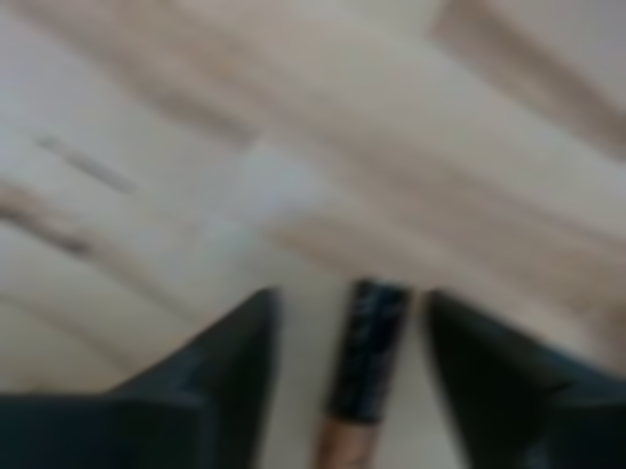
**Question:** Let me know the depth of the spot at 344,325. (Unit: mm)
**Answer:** 108 millimetres

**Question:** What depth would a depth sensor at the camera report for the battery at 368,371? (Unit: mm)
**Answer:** 102 millimetres

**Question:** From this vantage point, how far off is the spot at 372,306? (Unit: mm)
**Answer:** 104 millimetres

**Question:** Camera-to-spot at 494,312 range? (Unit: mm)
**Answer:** 110 millimetres

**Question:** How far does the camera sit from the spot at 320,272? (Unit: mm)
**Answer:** 109 millimetres

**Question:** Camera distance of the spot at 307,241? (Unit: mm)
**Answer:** 110 millimetres

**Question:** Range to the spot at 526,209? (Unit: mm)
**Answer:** 112 millimetres

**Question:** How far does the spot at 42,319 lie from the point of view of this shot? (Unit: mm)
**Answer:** 106 millimetres

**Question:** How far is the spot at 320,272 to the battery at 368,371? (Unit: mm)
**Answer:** 27 millimetres

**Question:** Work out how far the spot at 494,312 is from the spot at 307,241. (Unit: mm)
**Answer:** 52 millimetres

